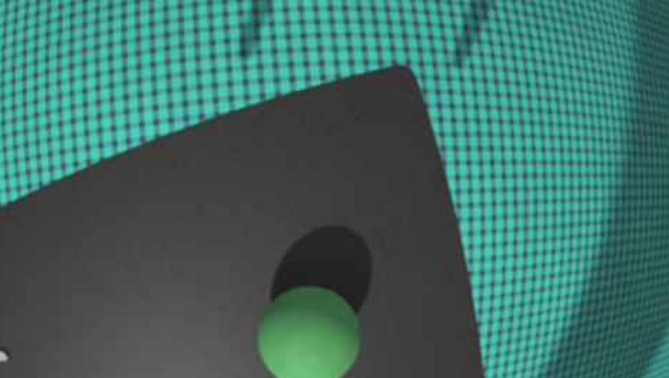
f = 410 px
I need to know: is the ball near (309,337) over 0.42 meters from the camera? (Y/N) N
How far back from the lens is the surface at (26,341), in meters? 0.209 meters
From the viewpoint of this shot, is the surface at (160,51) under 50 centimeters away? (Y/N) Y
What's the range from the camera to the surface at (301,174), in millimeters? 240 millimeters
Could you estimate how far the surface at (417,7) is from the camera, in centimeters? 25.1 centimeters
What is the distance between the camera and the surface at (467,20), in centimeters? 25.8 centimeters
